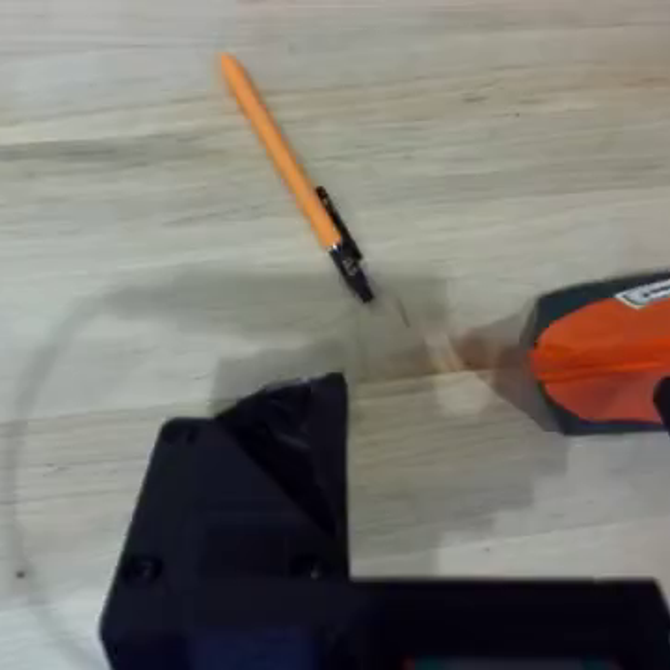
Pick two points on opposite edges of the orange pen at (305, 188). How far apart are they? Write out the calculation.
True span: about 14.5 cm
Edges: (227, 54), (370, 300)
Apparent span = sqrt((370 - 227)^2 + (300 - 54)^2) = 285 px
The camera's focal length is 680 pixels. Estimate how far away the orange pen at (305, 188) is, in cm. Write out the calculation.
Depth = focal length * true span / apparent span = 680 * 14.5 / 285 = 34.6 cm
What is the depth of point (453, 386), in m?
0.36
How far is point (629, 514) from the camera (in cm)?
37.2
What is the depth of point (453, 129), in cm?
36.4
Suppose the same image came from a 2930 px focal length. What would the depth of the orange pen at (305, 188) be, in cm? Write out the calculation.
Depth = focal length * true span / apparent span = 2930 * 14.5 / 285 = 149.1 cm
